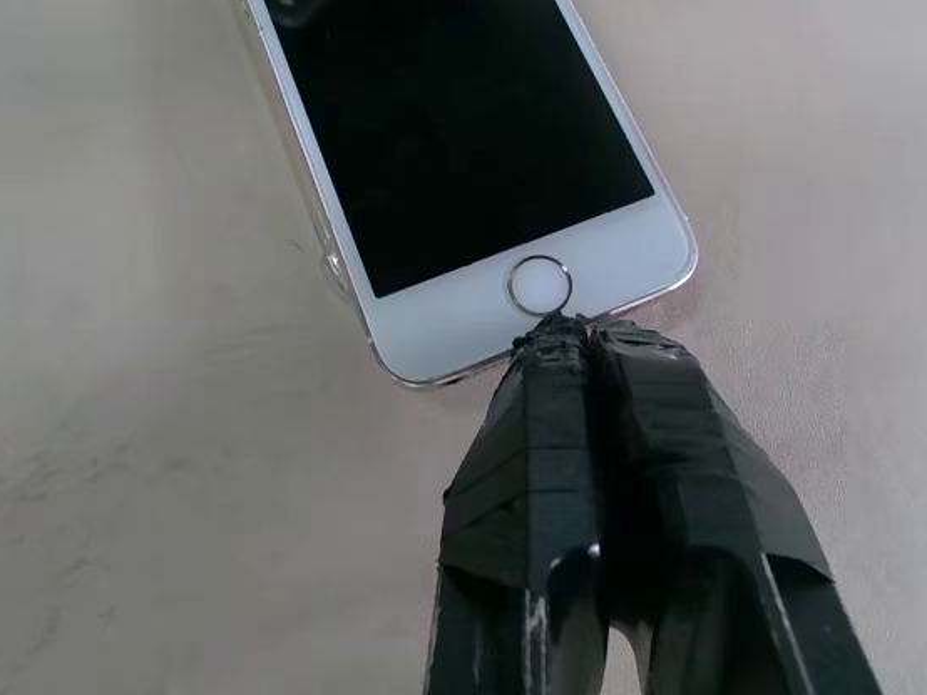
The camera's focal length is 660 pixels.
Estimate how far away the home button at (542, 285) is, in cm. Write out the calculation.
Real span: about 1.1 cm
Edges: (507, 285), (571, 285)
Span in the image = 571 - 507 = 64 px
Depth = focal length * real span / span in the image = 660 * 1.1 / 64 = 11.3 cm
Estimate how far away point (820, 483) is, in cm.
11.3
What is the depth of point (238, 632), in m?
0.101
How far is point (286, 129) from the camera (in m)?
0.121
